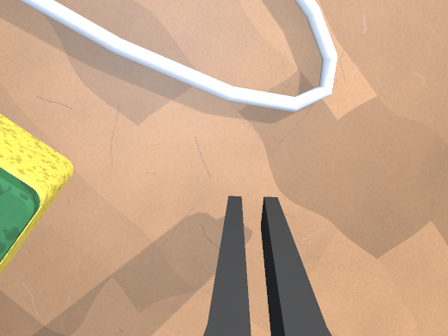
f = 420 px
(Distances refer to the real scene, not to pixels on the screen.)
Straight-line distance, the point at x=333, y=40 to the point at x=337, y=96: 1.5 centimeters.
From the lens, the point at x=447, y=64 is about 12.1 centimeters away.
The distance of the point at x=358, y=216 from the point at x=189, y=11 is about 7.7 centimeters.
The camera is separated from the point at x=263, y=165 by 12.1 centimeters.
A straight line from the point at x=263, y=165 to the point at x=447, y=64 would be 6.0 centimeters long.
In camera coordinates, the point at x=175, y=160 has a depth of 11.8 centimeters.
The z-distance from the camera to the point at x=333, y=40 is 11.6 centimeters.
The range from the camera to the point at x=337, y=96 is 11.9 centimeters.
